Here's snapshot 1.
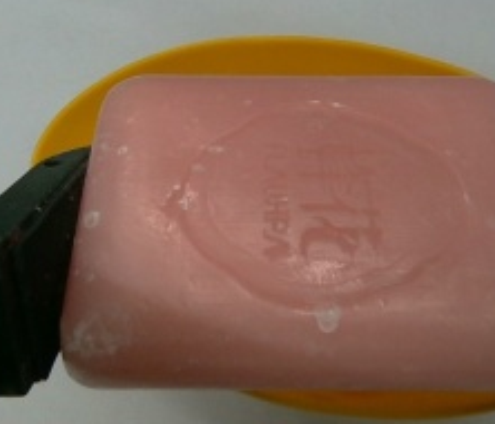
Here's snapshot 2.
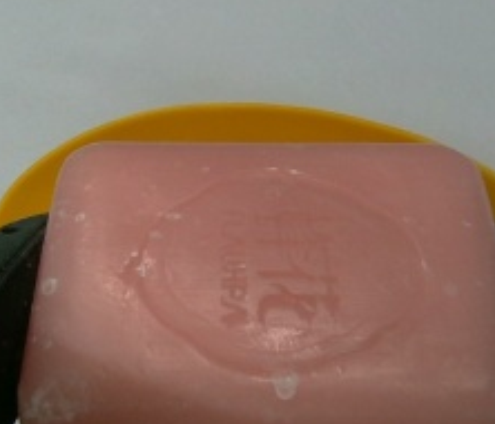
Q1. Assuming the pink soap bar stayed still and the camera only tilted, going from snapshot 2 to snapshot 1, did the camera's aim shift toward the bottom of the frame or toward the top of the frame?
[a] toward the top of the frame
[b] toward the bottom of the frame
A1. [b]

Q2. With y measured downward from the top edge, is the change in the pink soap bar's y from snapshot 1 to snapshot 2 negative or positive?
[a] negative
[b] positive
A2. [b]

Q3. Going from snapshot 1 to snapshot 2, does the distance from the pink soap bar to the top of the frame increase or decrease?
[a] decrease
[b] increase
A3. [b]

